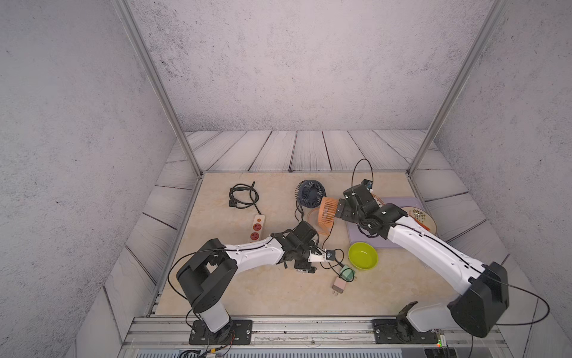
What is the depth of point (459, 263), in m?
0.442
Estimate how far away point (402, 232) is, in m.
0.513
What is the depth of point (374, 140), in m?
1.118
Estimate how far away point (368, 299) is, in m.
0.819
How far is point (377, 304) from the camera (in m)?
0.806
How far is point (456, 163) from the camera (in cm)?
93.7
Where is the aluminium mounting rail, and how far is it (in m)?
(345, 332), 0.758 m
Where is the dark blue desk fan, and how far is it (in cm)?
(309, 193), 101.9 cm
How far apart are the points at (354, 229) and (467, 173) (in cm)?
48.7
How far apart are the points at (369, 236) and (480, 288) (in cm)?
26.9
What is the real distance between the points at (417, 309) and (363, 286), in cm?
24.7
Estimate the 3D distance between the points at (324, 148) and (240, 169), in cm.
48.0
